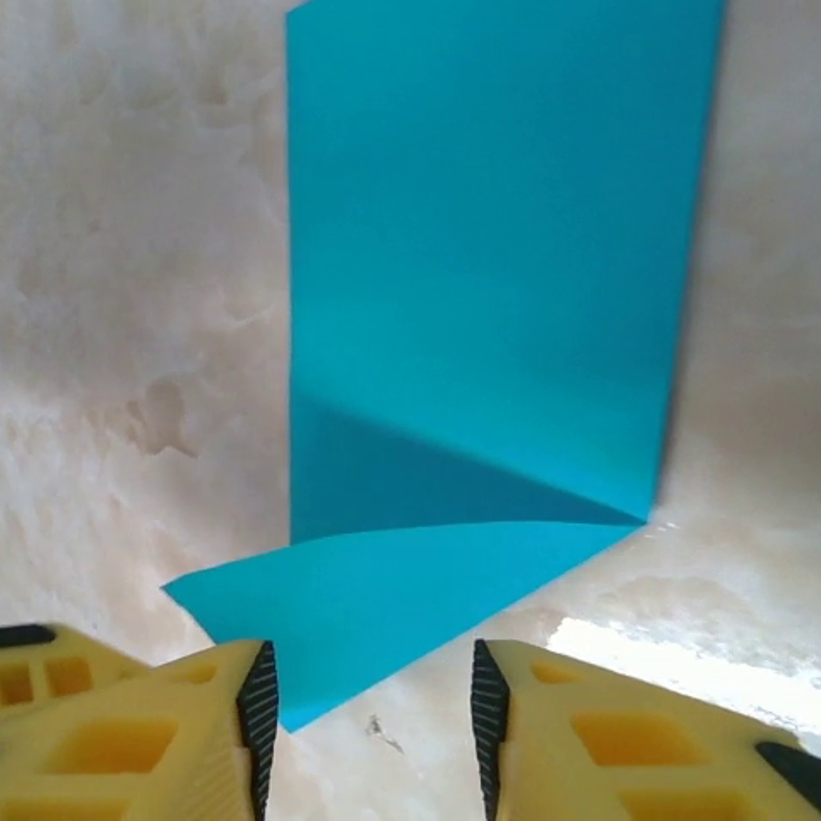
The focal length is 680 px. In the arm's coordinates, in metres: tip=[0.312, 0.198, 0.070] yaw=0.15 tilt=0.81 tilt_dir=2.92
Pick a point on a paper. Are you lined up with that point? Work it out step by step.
Paper: at (498, 154)
Spot straight below the gripper: (578, 554)
Error right in the picture ≈ -0.021 m
Error up in the picture ≈ 0.079 m
Picture right, in the arm's axes = (cos(yaw), sin(yaw)) = (cos(0.15), sin(0.15)) = (0.989, 0.149)
Picture up, in the arm's axes = (-sin(yaw), cos(yaw)) = (-0.149, 0.989)
Move = error right × picture right + error up × picture up = -0.021 × (0.989, 0.149) + 0.079 × (-0.149, 0.989) = (-0.033, 0.075) m
Target = tip + move = (0.312, 0.198) + (-0.033, 0.075) = (0.279, 0.273) m
Length of the move = √((-0.033)² + 0.075²) = 0.082 m
Lined up (within 0.02 m)? 0.082 ≥ 0.02, so no
